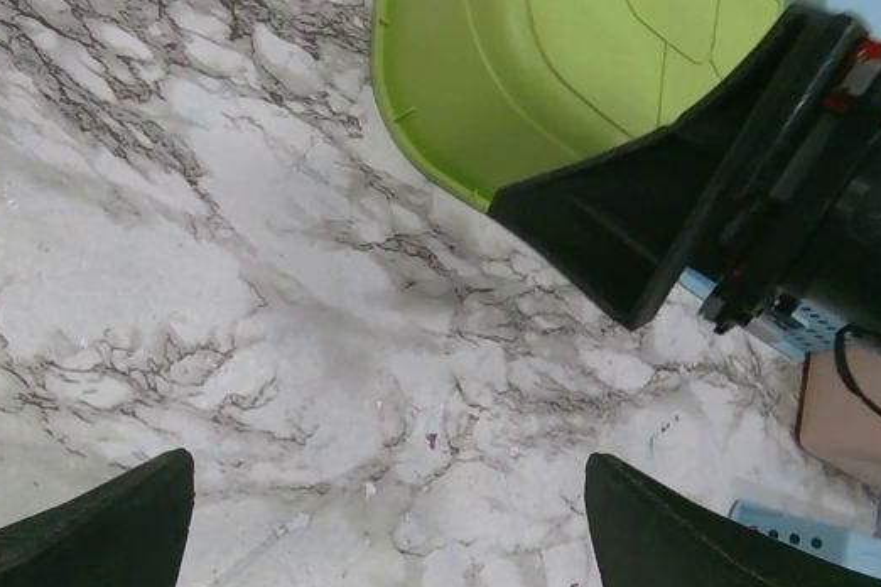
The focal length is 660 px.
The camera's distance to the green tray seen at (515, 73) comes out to 12.0 inches.
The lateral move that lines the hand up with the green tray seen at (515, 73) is 2.1 inches right.
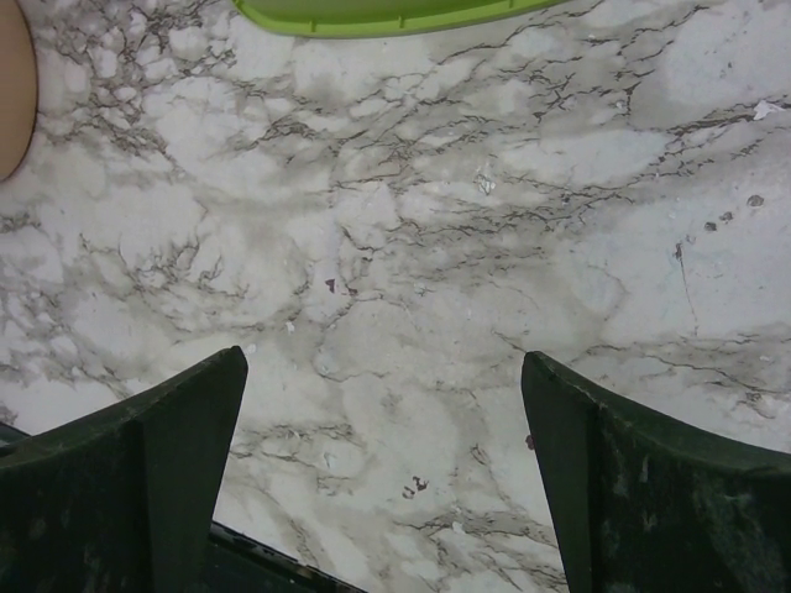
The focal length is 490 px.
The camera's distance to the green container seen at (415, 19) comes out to 10.2 inches.
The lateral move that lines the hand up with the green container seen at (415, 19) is 0.6 inches right.
